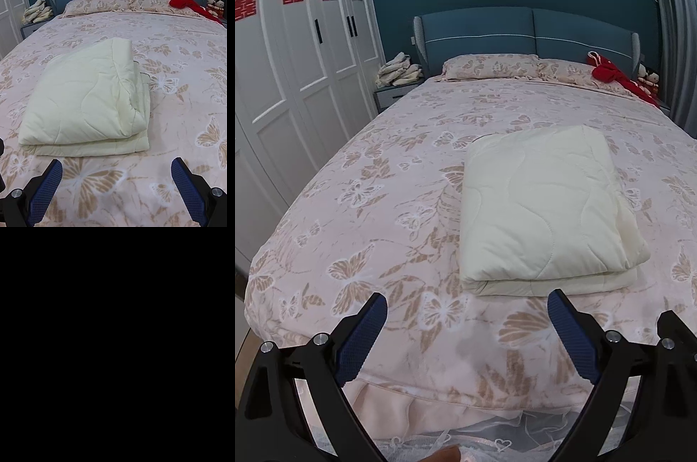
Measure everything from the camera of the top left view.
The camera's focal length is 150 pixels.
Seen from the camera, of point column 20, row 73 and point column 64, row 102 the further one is point column 20, row 73.
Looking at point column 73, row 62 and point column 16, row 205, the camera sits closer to point column 16, row 205.
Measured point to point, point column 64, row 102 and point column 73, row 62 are 4.4 inches apart.
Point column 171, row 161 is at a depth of 10.9 inches.
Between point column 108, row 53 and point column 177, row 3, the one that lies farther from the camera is point column 177, row 3.
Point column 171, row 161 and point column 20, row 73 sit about 25.7 inches from each other.
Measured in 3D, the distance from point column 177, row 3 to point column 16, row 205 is 66.8 inches.
